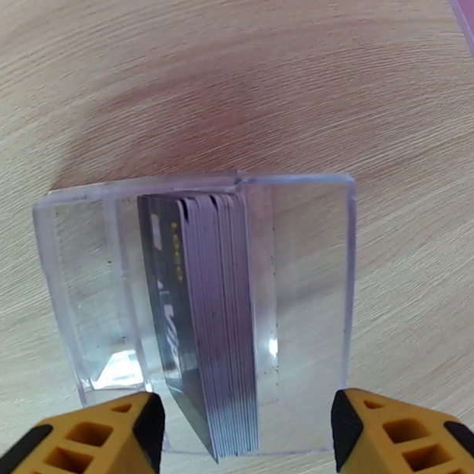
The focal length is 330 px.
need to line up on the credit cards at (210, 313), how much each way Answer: Left by 1.1 cm / up by 2.8 cm.
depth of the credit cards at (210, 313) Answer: Approximately 8.7 cm.
